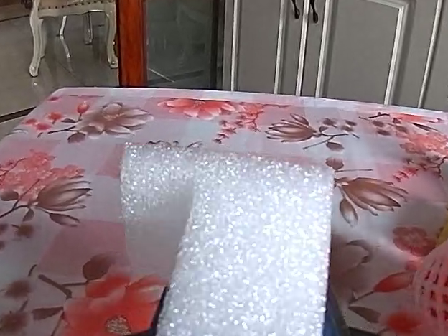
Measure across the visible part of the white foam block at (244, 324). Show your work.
Actual size ~ 3.5 cm
Edges: (161, 315), (321, 334)
Apparent size = sqrt((321 - 161)**2 + (334 - 315)**2) = 161 px
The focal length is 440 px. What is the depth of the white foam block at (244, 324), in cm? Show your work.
Distance from the camera = focal length * actual size / apparent size = 440 * 3.5 / 161 = 9.6 cm
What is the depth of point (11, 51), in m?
2.960
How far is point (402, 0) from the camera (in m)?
0.865
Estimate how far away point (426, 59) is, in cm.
87.0
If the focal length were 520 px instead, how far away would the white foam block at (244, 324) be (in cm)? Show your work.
Distance from the camera = focal length * actual size / apparent size = 520 * 3.5 / 161 = 11.3 cm
